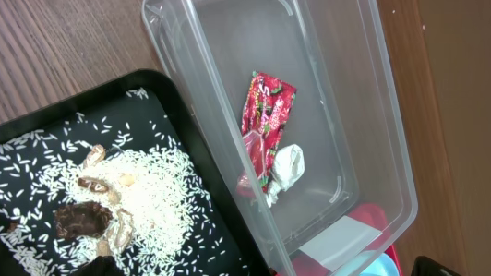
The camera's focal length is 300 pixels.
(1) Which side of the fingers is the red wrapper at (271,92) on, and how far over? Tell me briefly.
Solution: From here, 5 mm right.
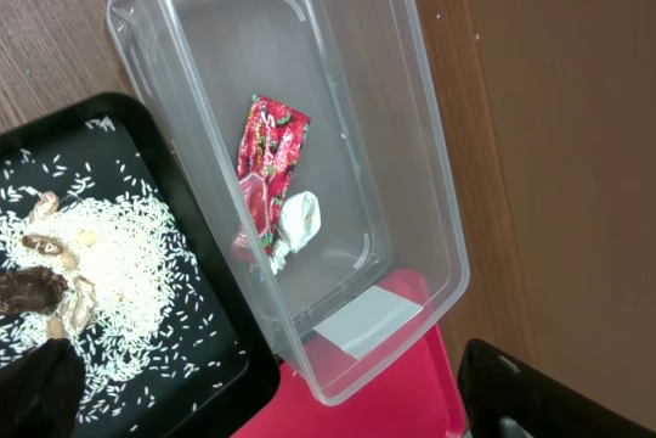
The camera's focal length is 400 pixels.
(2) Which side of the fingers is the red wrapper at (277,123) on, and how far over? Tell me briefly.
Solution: From here, 5 mm right.
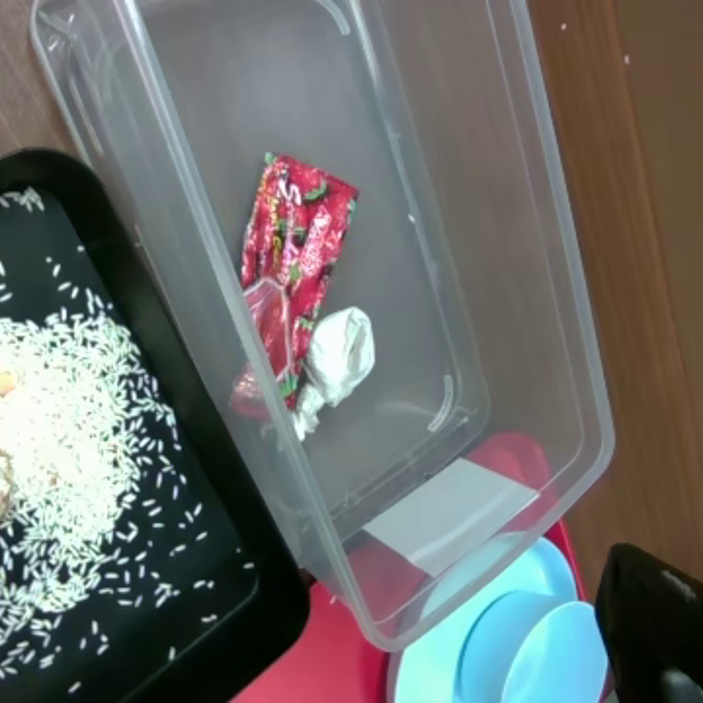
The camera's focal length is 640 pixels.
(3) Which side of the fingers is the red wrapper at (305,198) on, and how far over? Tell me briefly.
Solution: From here, 5 mm right.
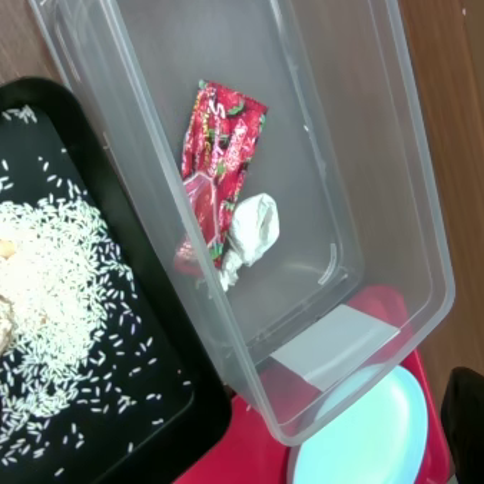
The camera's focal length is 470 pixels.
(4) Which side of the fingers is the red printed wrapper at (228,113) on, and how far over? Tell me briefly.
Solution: From here, 5 mm right.
